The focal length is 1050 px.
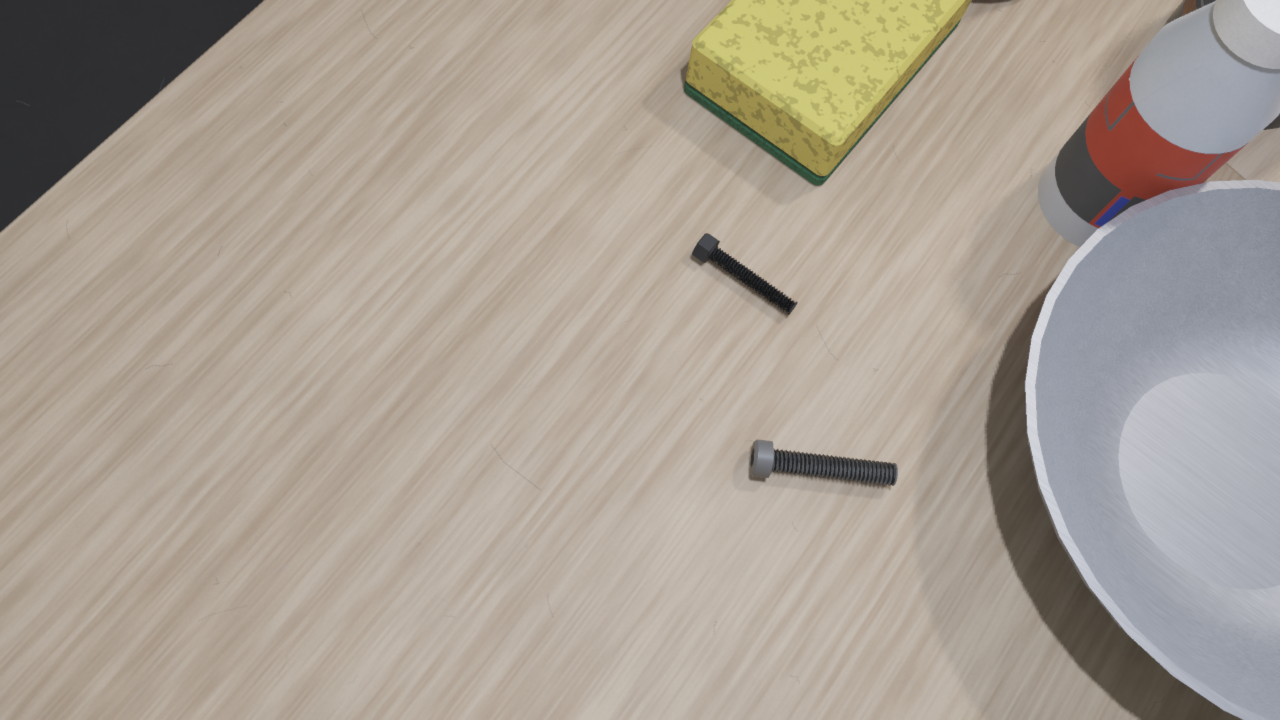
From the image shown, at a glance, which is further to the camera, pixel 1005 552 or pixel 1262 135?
pixel 1262 135

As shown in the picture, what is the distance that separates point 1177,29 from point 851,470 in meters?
0.168

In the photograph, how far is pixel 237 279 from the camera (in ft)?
1.196

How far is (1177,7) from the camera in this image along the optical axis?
0.430m

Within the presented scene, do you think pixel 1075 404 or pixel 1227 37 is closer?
pixel 1227 37

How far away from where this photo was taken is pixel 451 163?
0.387 meters

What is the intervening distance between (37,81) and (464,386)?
101.4 centimetres

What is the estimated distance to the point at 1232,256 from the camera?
367mm

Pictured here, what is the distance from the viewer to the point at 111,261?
36.3cm

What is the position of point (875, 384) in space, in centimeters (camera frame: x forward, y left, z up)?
(36.9, -8.3, -0.9)

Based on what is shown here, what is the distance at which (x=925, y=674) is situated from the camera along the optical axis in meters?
0.335

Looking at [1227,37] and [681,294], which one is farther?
[681,294]

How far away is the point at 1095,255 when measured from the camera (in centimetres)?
34.2

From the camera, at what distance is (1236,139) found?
32.3cm

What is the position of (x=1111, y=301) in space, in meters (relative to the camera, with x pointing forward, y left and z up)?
(0.362, -0.162, 0.020)

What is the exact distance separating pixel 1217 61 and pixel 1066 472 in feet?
0.437

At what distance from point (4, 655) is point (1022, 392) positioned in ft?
1.115
